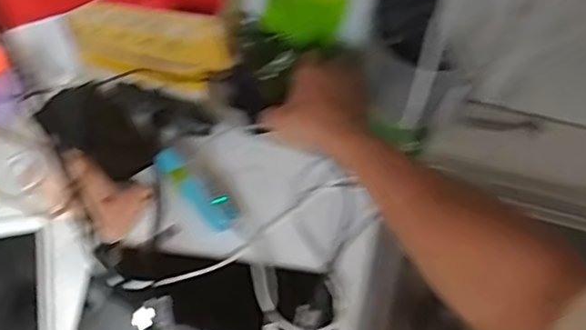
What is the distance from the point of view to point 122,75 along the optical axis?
739mm

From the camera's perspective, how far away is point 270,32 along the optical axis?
736 mm

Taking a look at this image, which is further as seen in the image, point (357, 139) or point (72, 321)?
point (72, 321)

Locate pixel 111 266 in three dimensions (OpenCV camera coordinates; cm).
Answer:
(-20.9, 11.6, 67.6)

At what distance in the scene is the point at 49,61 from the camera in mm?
751

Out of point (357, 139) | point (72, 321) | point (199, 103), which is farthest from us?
point (199, 103)

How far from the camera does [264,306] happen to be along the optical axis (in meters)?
0.655

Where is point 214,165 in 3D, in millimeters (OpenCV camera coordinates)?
(-97, 0, 727)

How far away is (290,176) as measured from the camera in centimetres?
76.3

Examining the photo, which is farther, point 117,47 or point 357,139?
point 117,47

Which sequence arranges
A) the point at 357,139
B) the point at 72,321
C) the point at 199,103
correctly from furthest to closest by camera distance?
the point at 199,103 → the point at 72,321 → the point at 357,139

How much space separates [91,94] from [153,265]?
9.28 inches

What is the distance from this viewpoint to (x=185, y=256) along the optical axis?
0.693 meters

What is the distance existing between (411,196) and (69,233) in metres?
0.390

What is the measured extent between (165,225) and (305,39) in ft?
0.899

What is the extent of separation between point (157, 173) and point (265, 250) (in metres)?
0.160

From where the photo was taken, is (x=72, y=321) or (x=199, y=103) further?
(x=199, y=103)

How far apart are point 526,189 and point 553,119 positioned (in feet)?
0.340

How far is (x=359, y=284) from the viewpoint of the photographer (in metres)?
0.685

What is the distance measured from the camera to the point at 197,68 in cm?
70.0

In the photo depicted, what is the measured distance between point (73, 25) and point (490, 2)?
1.483ft

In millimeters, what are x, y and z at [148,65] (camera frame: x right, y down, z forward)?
(-176, -121, 717)

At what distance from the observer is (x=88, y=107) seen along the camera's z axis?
0.753 m
